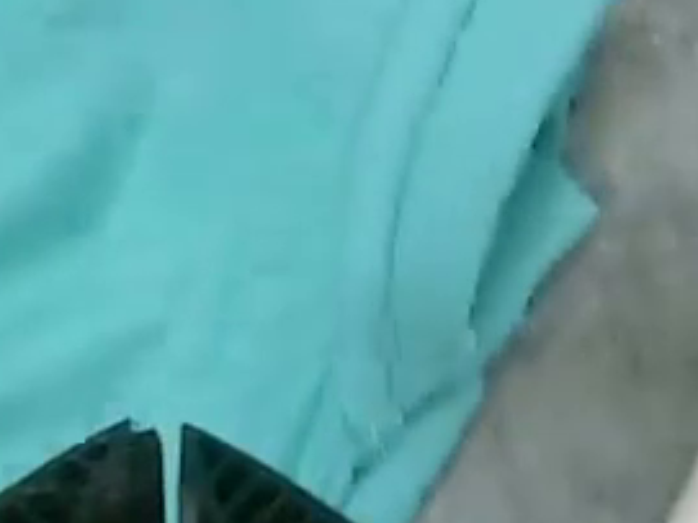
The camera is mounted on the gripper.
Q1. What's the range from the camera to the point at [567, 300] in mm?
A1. Around 201 mm.

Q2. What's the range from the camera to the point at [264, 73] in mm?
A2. Around 187 mm.

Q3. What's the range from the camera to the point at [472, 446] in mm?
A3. Around 204 mm.

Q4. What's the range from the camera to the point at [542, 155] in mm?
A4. Around 194 mm.

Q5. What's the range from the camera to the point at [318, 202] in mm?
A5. Around 190 mm.

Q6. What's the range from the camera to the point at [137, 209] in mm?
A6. Around 190 mm.

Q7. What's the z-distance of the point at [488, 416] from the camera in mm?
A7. 203 mm, roughly.

